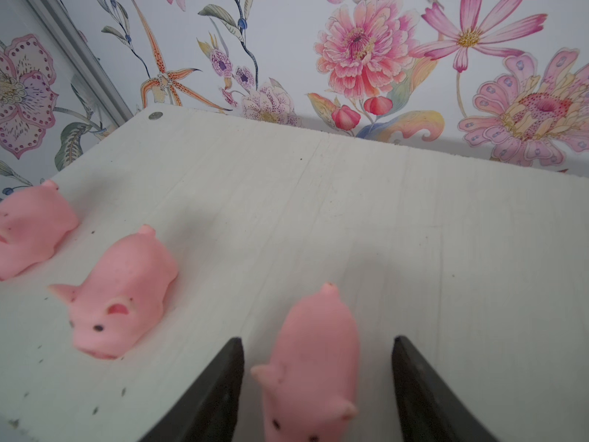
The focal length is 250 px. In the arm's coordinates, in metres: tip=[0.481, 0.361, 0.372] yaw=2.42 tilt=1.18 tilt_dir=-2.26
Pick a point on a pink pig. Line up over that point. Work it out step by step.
Pink pig: pixel (306, 379)
Going straight down, the gripper lands at: (318, 352)
Offset right in the image ≈ -0.002 m
Offset up in the image ≈ -0.011 m
Image right, in the arm's axes = (cos(yaw), sin(yaw)) = (cos(2.42), sin(2.42)) = (-0.751, 0.661)
Image up, in the arm's axes = (-sin(yaw), cos(yaw)) = (-0.661, -0.751)
Move = offset right * image right + offset up * image up = -0.002 * (-0.751, 0.661) + (-0.011) * (-0.661, -0.751) = (0.009, 0.007) m
New position = tip + move = (0.481, 0.361) + (0.009, 0.007) = (0.490, 0.368) m
Distance to move = sqrt(0.009^2 + 0.007^2) = 0.011 m
Already lined up (within 0.02 m)? 0.011 < 0.02, so yes
